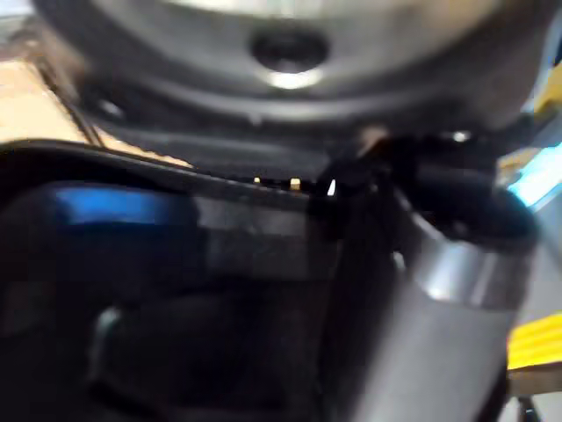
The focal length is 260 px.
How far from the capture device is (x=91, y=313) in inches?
4.26

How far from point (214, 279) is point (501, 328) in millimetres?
93

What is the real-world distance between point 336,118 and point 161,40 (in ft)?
0.103

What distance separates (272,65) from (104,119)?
35 millimetres

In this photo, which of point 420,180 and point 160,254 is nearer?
point 420,180

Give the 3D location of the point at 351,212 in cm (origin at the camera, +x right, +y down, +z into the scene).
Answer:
(1.4, -0.3, 6.3)

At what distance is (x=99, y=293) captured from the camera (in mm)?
107

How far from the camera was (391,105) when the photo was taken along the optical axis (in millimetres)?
47

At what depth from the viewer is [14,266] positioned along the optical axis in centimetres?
8.9

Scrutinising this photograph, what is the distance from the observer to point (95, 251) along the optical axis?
0.102 meters

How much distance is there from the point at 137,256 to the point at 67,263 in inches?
1.00

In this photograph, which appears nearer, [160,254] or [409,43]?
[409,43]

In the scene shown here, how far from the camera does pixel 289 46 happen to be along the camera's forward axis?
43 mm

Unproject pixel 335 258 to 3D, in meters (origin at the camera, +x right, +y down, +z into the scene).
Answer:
(0.018, 0.014, 0.111)

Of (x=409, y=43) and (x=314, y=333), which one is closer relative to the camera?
(x=409, y=43)

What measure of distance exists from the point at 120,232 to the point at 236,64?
0.085 meters

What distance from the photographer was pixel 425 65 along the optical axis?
4.2 centimetres

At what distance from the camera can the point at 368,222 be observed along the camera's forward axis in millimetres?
55

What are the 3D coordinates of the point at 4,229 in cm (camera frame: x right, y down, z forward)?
(-9.7, 0.1, 8.6)

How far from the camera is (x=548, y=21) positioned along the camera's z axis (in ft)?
0.124

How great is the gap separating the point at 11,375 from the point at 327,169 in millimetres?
127
